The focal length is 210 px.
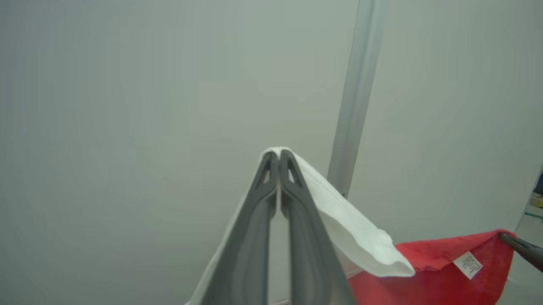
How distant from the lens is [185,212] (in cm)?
38.3

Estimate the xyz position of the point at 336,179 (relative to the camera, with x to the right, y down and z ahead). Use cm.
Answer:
(15.3, 8.2, 48.7)

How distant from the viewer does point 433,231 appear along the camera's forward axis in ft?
2.197

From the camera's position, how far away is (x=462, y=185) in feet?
1.955

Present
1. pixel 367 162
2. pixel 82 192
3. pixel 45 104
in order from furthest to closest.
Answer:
pixel 367 162 → pixel 82 192 → pixel 45 104

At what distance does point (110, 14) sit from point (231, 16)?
0.534 feet

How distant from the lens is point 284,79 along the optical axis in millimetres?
380

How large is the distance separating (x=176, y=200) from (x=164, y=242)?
3.52 inches

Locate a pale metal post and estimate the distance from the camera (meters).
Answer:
(356,96), 0.434 meters

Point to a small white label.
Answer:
[467, 265]

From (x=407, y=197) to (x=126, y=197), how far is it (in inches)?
26.82

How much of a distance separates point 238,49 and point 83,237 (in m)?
0.413

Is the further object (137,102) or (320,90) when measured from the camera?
(320,90)

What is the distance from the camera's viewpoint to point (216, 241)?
1.374ft

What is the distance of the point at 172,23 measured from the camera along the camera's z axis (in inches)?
11.28

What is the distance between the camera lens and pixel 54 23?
24.6cm

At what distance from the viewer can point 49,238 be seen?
315 millimetres

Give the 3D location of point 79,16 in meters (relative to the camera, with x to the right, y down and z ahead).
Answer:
(-0.253, -0.169, 0.253)

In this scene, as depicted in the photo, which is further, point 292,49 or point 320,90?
point 320,90

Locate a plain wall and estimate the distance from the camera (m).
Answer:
[127,106], 0.309 m

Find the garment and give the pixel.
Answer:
(437, 270)
